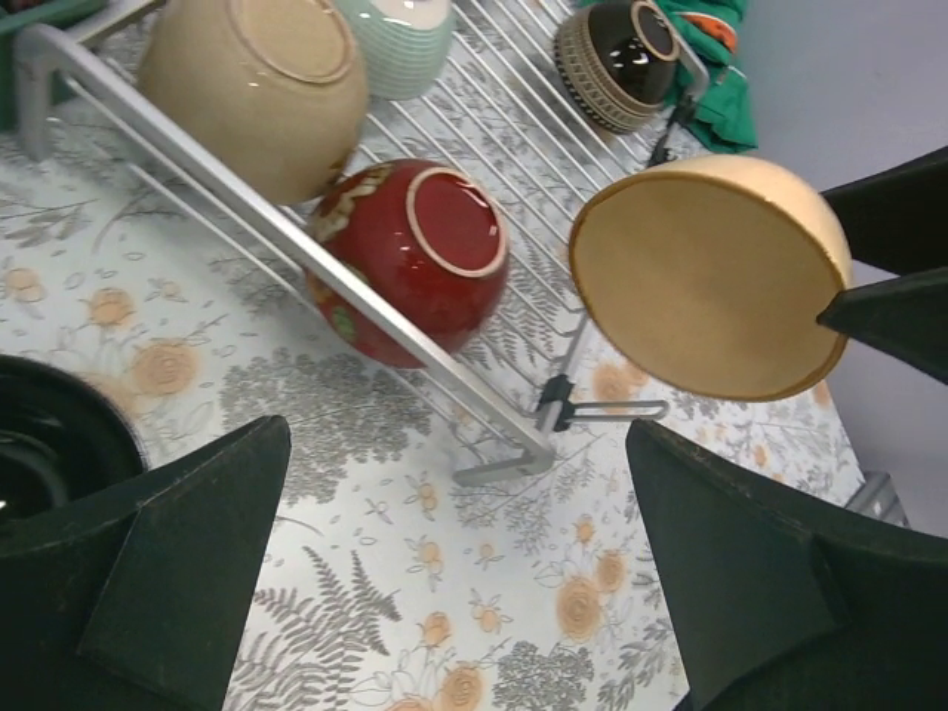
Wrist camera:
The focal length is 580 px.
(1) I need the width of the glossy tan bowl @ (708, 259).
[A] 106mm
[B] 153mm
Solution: [A] 106mm
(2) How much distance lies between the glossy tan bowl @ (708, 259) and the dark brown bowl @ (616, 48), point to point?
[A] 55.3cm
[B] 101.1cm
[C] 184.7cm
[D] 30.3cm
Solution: [D] 30.3cm
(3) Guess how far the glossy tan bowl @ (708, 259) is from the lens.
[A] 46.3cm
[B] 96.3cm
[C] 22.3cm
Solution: [C] 22.3cm
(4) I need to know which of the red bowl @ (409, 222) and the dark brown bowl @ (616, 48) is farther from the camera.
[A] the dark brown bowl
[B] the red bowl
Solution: [A] the dark brown bowl
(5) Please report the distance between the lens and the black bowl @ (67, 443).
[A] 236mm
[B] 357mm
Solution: [A] 236mm
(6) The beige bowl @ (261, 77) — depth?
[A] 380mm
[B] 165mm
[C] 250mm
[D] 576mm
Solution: [C] 250mm
